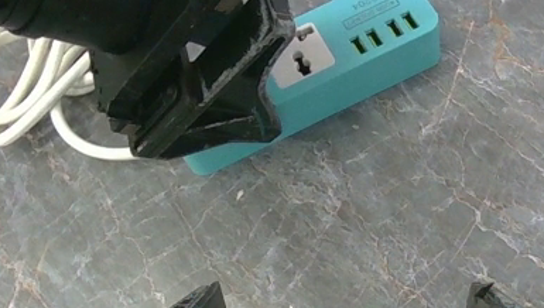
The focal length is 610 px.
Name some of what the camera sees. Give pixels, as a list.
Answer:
- white coiled cord (4, 115)

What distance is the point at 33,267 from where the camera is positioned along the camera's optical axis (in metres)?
0.353

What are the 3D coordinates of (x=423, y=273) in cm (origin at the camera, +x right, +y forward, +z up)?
(7.6, 29.4, -5.9)

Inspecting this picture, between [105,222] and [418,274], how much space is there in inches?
7.00

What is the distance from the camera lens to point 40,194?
37.7cm

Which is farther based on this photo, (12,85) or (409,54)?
(12,85)

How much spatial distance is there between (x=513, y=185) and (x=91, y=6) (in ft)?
0.695

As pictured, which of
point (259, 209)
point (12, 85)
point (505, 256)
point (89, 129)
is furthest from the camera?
point (12, 85)

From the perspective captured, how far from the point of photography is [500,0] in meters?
0.363

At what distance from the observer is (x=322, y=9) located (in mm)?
352

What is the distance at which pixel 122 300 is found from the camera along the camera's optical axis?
1.079 ft

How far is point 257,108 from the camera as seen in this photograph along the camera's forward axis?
11.47 inches

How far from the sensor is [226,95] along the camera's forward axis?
27.0 centimetres

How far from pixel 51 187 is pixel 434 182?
222mm

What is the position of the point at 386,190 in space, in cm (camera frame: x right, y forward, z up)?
(6.2, 32.1, -1.9)

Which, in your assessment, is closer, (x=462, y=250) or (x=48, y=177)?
(x=462, y=250)

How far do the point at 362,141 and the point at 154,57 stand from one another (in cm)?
13.5

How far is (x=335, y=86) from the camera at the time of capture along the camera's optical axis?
0.334m
